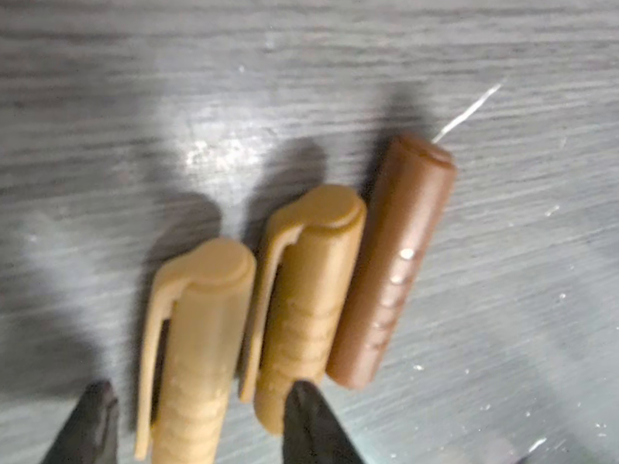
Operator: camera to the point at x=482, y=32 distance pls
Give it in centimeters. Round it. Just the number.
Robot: 10
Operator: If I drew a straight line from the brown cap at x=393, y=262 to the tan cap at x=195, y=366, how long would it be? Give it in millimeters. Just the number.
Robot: 41
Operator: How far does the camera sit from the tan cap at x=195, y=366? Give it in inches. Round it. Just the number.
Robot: 4
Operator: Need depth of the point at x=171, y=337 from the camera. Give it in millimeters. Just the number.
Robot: 93
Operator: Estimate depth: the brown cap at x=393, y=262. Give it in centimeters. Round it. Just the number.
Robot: 11
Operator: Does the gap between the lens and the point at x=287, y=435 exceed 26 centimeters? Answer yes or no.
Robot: no
